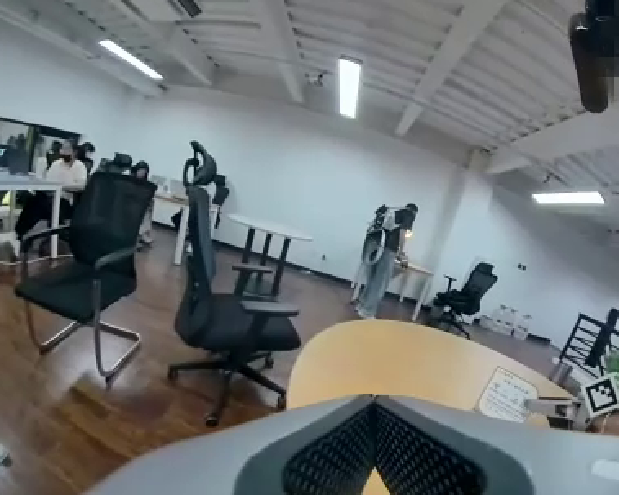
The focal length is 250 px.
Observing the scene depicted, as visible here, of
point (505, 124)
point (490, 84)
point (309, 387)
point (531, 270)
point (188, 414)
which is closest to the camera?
point (309, 387)

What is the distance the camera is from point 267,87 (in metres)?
3.948

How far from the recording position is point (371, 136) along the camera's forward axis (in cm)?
385.2

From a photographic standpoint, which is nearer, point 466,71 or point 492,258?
point 466,71

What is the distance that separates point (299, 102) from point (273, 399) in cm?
416.1

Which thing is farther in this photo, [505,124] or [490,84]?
[505,124]

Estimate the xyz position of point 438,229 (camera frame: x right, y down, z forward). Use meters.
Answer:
(2.204, -0.350, 3.876)

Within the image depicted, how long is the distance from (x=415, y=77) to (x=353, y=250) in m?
2.722

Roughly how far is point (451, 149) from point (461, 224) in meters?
1.343

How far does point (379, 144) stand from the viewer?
3848 millimetres

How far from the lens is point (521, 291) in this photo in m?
3.483

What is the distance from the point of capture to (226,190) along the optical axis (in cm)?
418.4

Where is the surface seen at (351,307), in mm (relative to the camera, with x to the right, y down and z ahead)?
(551, 808, 3190)

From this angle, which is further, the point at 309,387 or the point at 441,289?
the point at 441,289

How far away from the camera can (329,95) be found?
12.634 feet

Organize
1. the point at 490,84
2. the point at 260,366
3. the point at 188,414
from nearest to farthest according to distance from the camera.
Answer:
the point at 188,414 < the point at 260,366 < the point at 490,84

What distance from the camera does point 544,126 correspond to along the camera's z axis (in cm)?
205.5

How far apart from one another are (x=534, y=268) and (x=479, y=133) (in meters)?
2.752

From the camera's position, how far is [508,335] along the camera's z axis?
133.21 inches

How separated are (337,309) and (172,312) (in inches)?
72.13

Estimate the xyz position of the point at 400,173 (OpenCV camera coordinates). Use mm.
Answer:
(1478, -1261, 3861)

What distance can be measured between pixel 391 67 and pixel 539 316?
16.856 feet

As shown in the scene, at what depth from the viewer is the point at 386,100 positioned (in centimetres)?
345.0
